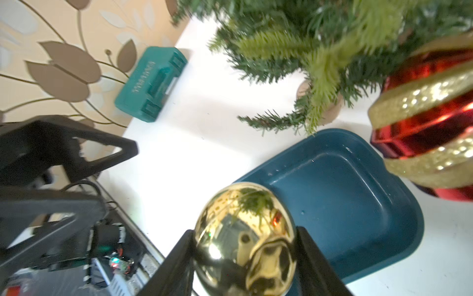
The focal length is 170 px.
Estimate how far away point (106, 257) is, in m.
0.380
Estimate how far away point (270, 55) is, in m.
0.124
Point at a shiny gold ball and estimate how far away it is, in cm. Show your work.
Position in the image: (245, 229)
Endpoints: (195, 239), (295, 239)
Size in pixels = 295 − 195 = 100 px
Real size ≈ 5.2 cm
Distance = focal length × real size / size in pixels = 170 × 5.2 / 100 = 8.8 cm
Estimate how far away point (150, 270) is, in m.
0.361
